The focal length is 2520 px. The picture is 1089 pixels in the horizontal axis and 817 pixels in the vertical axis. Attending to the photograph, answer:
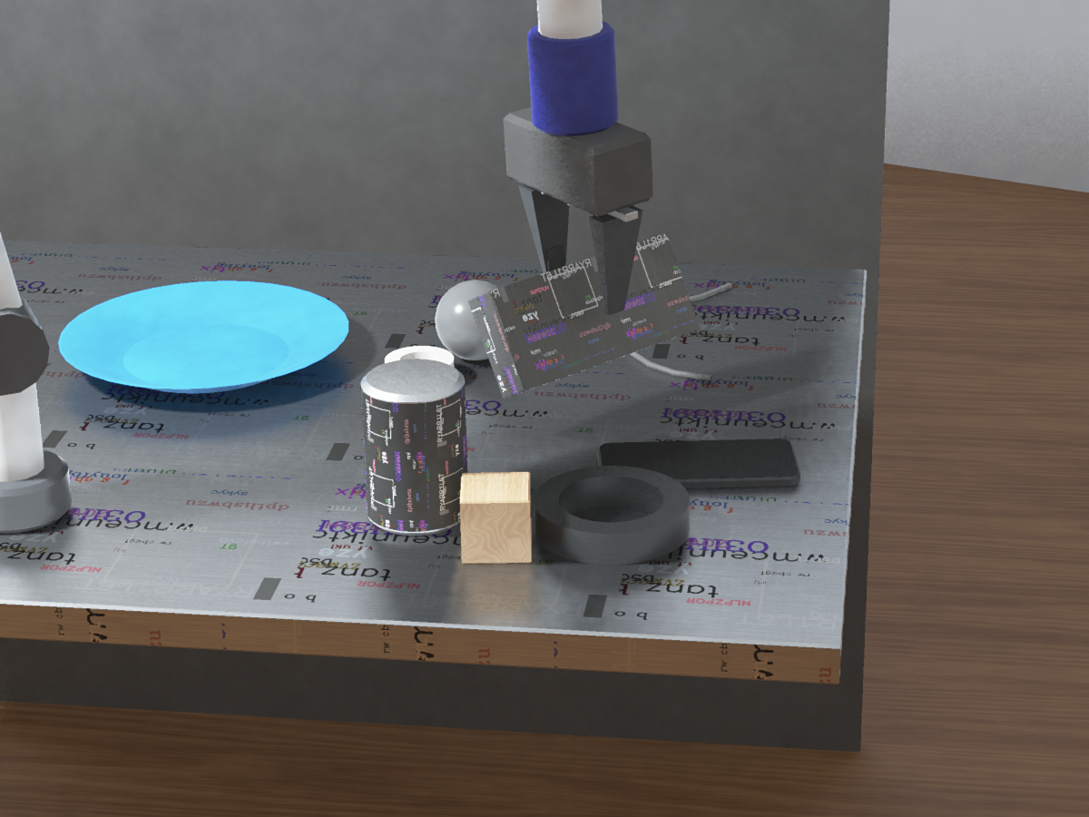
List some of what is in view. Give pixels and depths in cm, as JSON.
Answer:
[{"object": "plate", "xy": [203, 336], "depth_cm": 215.6}, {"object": "block", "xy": [495, 517], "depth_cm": 175.1}]

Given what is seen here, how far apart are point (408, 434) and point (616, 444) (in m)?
0.217

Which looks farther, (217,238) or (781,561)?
(217,238)

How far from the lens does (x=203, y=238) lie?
2.601 m

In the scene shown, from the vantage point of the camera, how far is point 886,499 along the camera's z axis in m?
3.308

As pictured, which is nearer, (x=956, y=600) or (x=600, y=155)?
(x=600, y=155)

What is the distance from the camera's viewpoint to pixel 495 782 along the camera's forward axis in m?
2.692

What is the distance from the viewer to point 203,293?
7.242ft

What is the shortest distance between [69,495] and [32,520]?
0.041 metres

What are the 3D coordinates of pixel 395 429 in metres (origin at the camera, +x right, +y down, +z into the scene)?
(-0.105, 0.015, 1.773)

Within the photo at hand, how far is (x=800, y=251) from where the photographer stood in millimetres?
2515

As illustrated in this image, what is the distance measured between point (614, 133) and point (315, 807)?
1.038 metres

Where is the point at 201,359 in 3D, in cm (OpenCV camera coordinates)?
(-28.7, -4.1, 210.7)

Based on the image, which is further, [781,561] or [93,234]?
[93,234]

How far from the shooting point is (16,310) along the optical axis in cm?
177.7

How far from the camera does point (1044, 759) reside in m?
2.715

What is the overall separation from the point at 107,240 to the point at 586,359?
33.11 inches

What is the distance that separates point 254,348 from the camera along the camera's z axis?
6.986 feet
